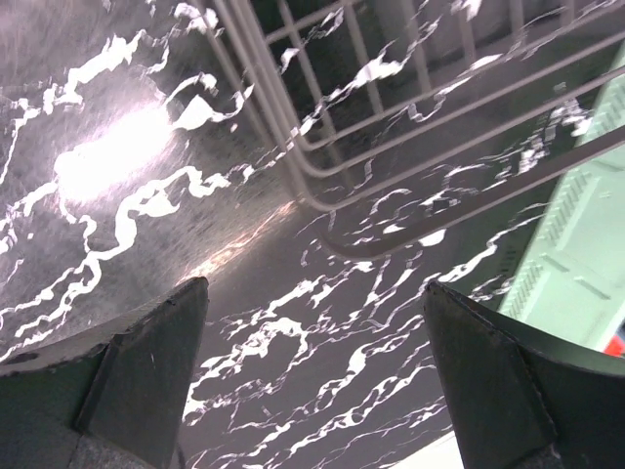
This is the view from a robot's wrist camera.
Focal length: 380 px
> What distance separates the rack located at 395,141 from the camera, in centimeters?
Roughly 25 centimetres.
> Tell me the distance from the viewpoint to pixel 324,274. Measure in centimeters.
Roughly 29 centimetres.
> What's the z-distance of pixel 317,373 from the camera, in centimeters?
Roughly 34 centimetres.
> What's the range from the camera to pixel 391,41, in centimeters?
Roughly 22 centimetres.
> what depth is pixel 240,55 at
Measure in centimeters.
Roughly 21 centimetres.
> depth of pixel 88,332 relative to pixel 55,386, how much more
Measure in centimeters.
Roughly 3 centimetres.
> Report the depth value at pixel 566,363. Measure in centimeters.
Roughly 7 centimetres.
